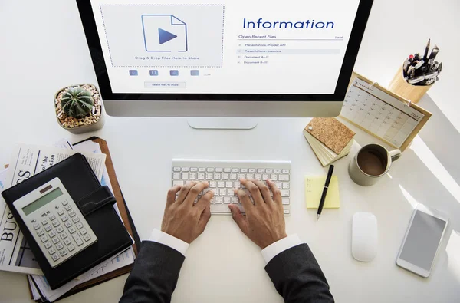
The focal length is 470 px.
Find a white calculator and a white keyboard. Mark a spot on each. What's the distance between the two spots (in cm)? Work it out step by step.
White calculator: at (55, 222), depth ≈ 101.0 cm
White keyboard: at (231, 177), depth ≈ 109.7 cm
Difference across the image ≈ 39.4 cm
Depth difference = 109.7 - 101.0 = 8.7 cm
Total distance = sqrt(difference across the image^2 + depth difference^2) = sqrt(39.4^2 + 8.7^2) = 40.3 cm
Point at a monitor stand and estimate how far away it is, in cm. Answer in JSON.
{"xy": [222, 123], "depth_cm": 117.4}
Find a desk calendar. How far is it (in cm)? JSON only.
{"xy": [382, 113], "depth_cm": 111.3}
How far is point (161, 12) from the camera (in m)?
0.906
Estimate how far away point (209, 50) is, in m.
0.956
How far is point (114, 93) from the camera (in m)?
1.020
